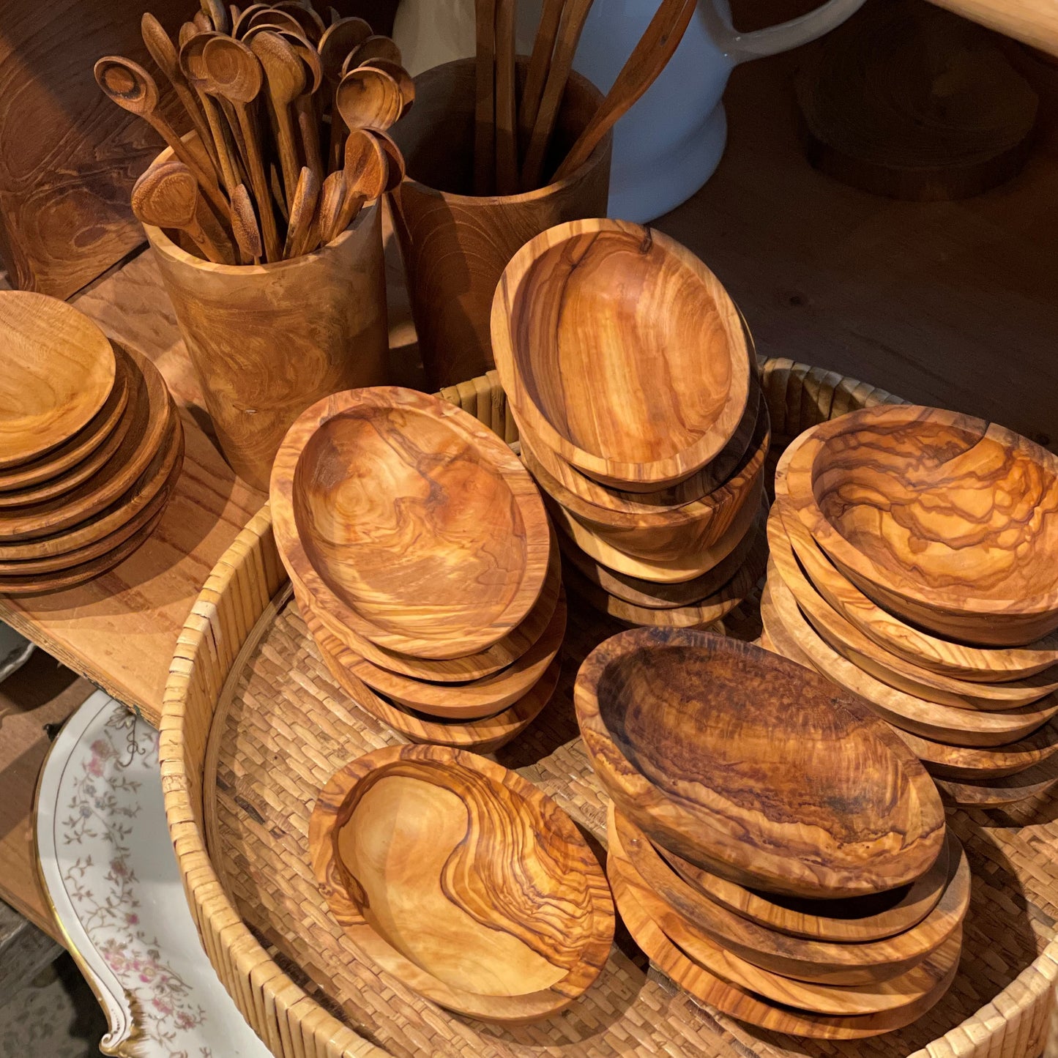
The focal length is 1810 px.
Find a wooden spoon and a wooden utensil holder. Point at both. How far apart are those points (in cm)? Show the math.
Wooden spoon: pixel (242, 93), depth ≈ 69.2 cm
Wooden utensil holder: pixel (277, 332), depth ≈ 75.2 cm
Difference across the image ≈ 8.5 cm
Depth difference = 75.2 - 69.2 = 6.0 cm
Total distance = √(difference across the image² + depth difference²) = √(8.5² + 6.0²) = 10.4 cm
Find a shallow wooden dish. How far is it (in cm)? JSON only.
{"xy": [745, 796], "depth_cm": 63.4}
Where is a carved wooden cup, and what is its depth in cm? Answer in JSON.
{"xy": [471, 223], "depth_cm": 75.8}
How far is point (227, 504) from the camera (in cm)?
86.5
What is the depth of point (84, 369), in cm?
81.1
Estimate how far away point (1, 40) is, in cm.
83.9
